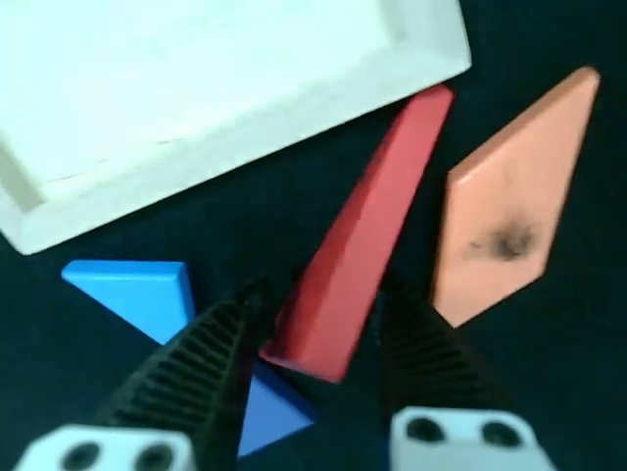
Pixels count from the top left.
Of pixel (x=396, y=142) and pixel (x=408, y=266), nearest the camera position is pixel (x=396, y=142).
From the viewpoint of this photo, pixel (x=104, y=62) is 0.10 metres away.
In this photo, of pixel (x=542, y=180) and pixel (x=602, y=340), the one closer to the camera is pixel (x=542, y=180).
In this image, the depth of pixel (x=434, y=206) is roughly 0.12 metres.
